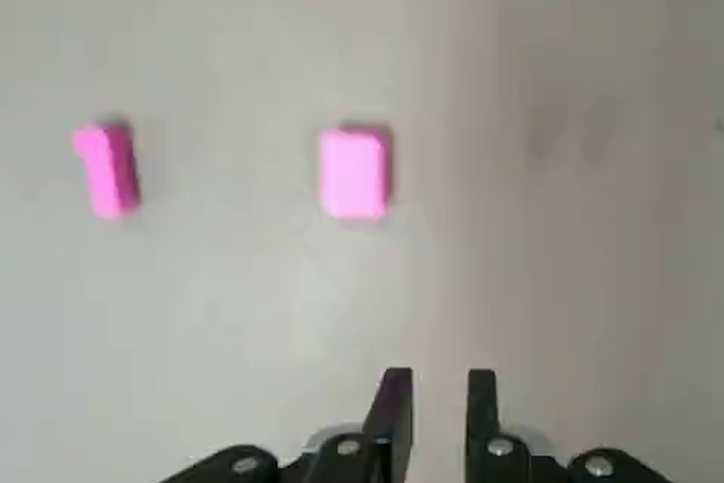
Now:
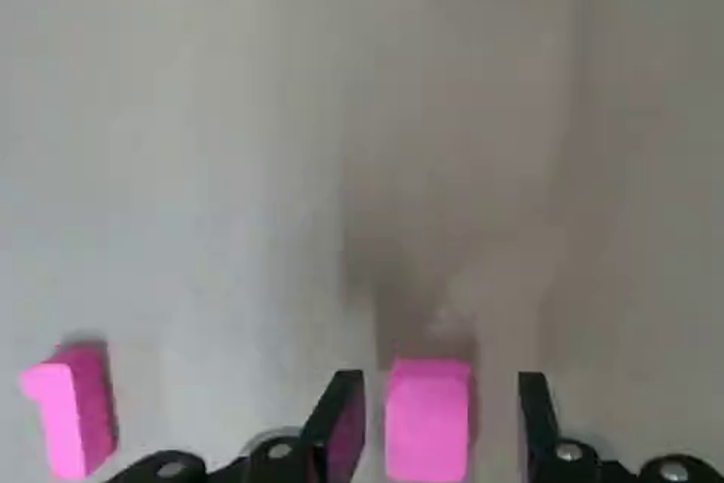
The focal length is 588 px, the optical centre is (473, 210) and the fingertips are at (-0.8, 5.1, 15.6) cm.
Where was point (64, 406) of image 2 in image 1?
[102, 163]
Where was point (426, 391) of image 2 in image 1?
[348, 153]
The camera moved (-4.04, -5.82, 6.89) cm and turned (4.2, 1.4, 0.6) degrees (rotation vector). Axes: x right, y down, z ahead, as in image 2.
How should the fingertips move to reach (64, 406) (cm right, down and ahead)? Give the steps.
In image 1: (102, 163)
Lens distortion: small
Without the rotation = (102, 163) rotated by (-4.2, -1.4, -0.6) degrees = (82, 210)
Disparity in y = 210 - 406 = -196 px
Pixels from centre = 210 - 210 = 0 px
Depth = (focal length * move down - pixels from centre * move ahead) / disparity = (588 * (-5.82) - 0 * 6.89) / (-196) = (-3422.16 - 0) / (-196) = -3422.16 / (-196) = 17.5 cm
Right of the camera ≈ -12.4 cm
Down from the camera ≈ 5.9 cm
From the fingertips = (right, down, depth) - fingertips = (-12.4, 5.9, 17.5) - (-0.8, 5.1, 15.6) = (-11.6, 0.8, 1.9) cm
Between the fingers? no
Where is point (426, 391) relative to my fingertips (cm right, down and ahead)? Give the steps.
In image 1: (348, 153)
Lens distortion: small
Without the rotation = (348, 153) rotated by (-4.2, -1.4, -0.6) degrees = (333, 197)
Disparity in y = 197 - 391 = -194 px
Pixels from centre = 197 - 210 = -13 px
Depth = (focal length * move down - pixels from centre * move ahead) / disparity = (588 * (-5.82) - (-13) * 6.89) / (-194) = (-3422.16 - (-89.57)) / (-194) = -3332.59 / (-194) = 17.2 cm
Right of the camera = (x - centre x) * depth / focal length = (426 - 473) * 17.2 / 588 = -1.4 cm
Down from the camera = (y - centre y) * depth / focal length = (391 - 210) * 17.2 / 588 = 5.3 cm
From the fingertips = (right, down, depth) - fingertips = (-1.4, 5.3, 17.2) - (-0.8, 5.1, 15.6) = (-0.6, 0.2, 1.6) cm
Between the fingers? no
